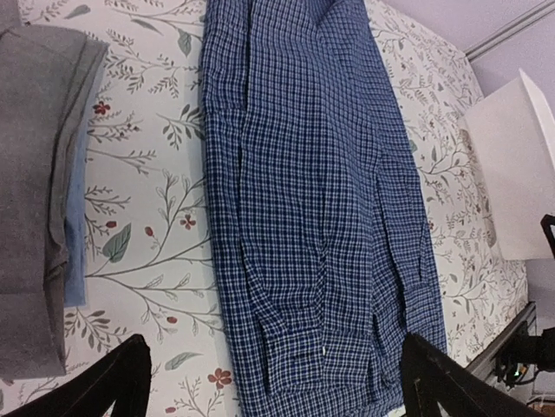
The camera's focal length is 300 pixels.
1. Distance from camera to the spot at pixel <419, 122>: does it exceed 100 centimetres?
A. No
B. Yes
A
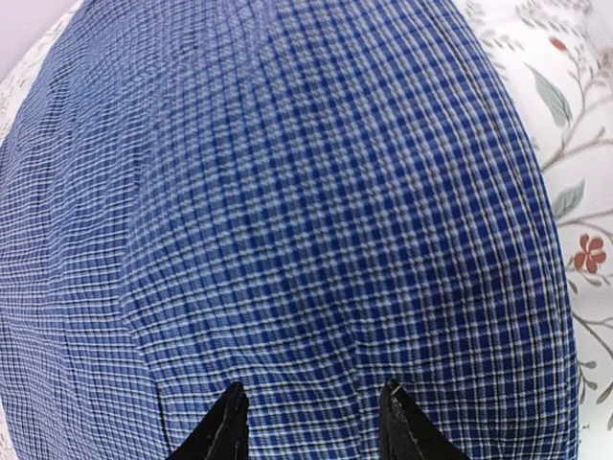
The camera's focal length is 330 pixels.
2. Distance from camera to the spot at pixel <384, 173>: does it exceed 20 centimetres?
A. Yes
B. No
B
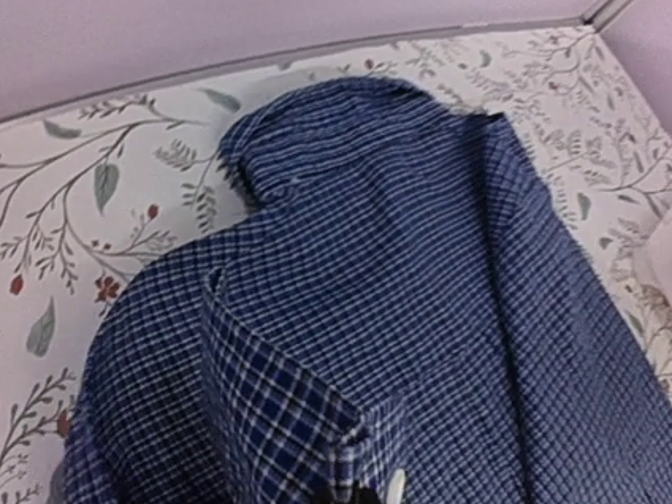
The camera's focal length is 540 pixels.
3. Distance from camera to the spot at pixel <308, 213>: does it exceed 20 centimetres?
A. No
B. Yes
B
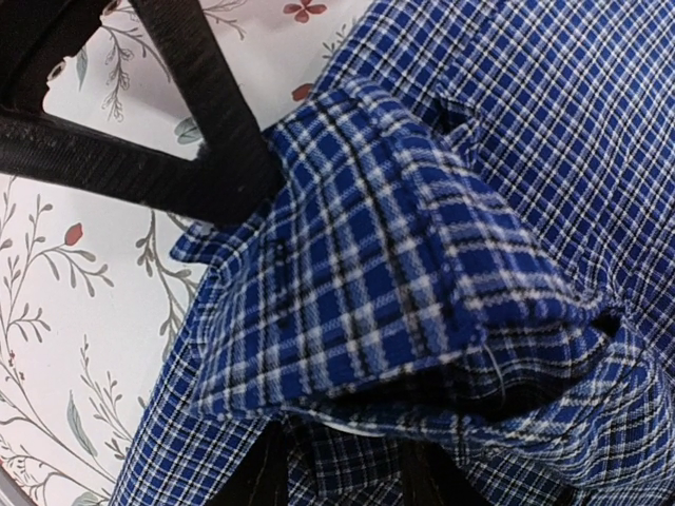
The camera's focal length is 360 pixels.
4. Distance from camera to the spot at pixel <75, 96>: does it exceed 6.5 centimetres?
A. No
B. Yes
B
